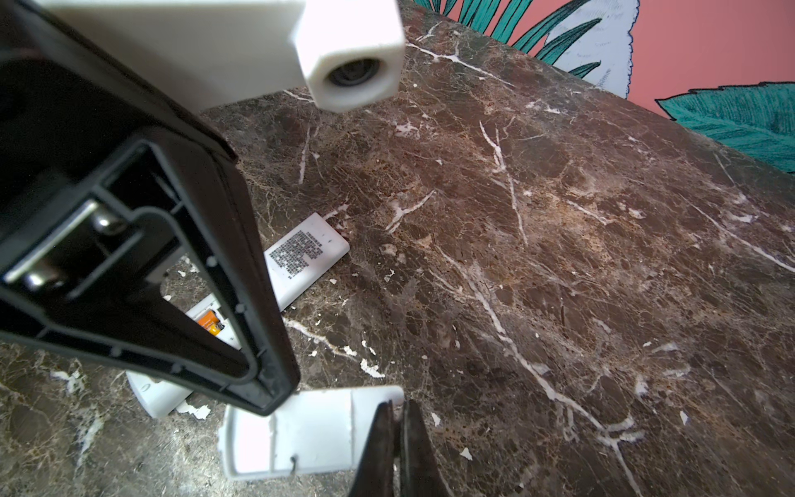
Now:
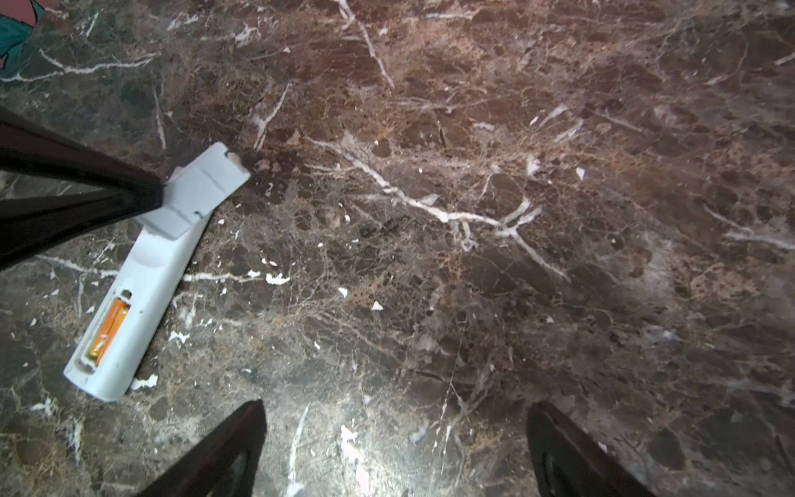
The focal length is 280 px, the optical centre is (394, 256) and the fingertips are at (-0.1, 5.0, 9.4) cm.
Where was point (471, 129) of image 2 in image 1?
[590, 321]
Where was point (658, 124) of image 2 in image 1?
[758, 408]
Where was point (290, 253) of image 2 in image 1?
[393, 349]
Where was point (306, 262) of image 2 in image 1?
[406, 368]
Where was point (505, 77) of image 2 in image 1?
[627, 291]
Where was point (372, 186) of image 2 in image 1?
[488, 325]
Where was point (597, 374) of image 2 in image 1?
out of view
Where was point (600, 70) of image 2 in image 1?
[710, 330]
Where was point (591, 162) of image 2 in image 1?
[694, 412]
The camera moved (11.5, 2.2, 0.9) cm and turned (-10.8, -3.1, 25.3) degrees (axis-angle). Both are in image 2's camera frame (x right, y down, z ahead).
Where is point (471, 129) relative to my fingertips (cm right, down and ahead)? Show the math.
Same point in image 1: (590, 321)
Lens distortion: small
Without the rotation = (590, 321) rotated by (10.8, 3.1, -25.3) degrees = (612, 174)
Shift in x = 612 - 471 = 141 px
Pixels from centre = 612 - 394 = 218 px
Depth = (focal length * move right - pixels from centre * move ahead) / shift = (280 * 11.5 - 218 * 0.9) / 141 = (3220 - 196.2) / 141 = 3023.8 / 141 = 21.4 cm
Right of the camera: about 6.0 cm
Down from the camera: about -9.2 cm
From the fingertips = (right, down, depth) - fingertips = (6.0, -9.2, 21.4) - (-0.1, 5.0, 9.4) = (6.1, -14.2, 12.0) cm
Is that point where the fingertips would close? no
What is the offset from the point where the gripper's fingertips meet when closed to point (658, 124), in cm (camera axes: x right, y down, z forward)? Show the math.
Same point in image 1: (758, 408)
Lens distortion: small
Without the rotation = (758, 408) rotated by (10.8, 3.1, -25.3) degrees = (811, 180)
Shift in x = 811 - 658 = 153 px
Pixels from centre = 811 - 394 = 417 px
Depth = (focal length * move right - pixels from centre * move ahead) / shift = (280 * 11.5 - 417 * 0.9) / 153 = (3220 - 375.3) / 153 = 2844.7 / 153 = 18.6 cm
Right of the camera: about 17.7 cm
Down from the camera: about -8.3 cm
From the fingertips = (right, down, depth) - fingertips = (17.7, -8.3, 18.6) - (-0.1, 5.0, 9.4) = (17.8, -13.3, 9.2) cm
Is that point where the fingertips would close? no
